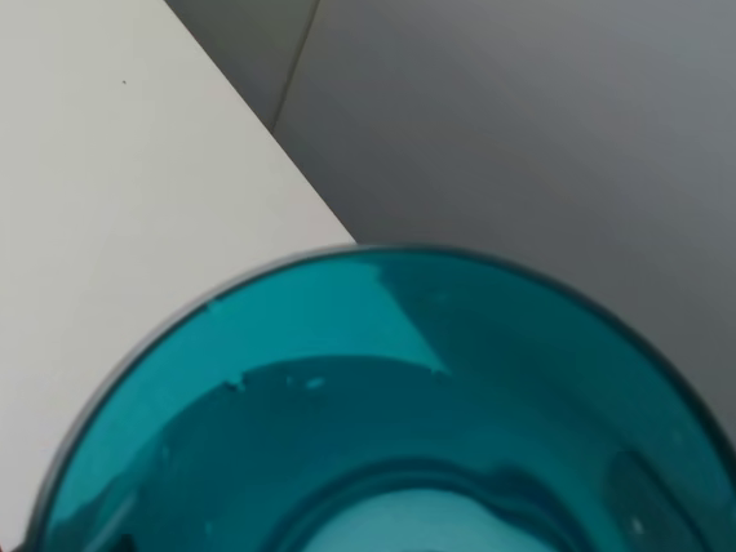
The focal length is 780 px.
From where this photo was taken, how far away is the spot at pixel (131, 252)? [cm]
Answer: 30.5 centimeters
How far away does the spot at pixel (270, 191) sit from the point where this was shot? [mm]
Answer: 343 millimeters
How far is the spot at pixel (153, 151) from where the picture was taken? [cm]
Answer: 33.4 centimeters
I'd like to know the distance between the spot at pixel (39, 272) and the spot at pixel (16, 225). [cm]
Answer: 2.2 centimeters
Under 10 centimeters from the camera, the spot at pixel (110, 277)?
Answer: nope
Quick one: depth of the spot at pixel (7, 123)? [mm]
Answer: 318 millimeters
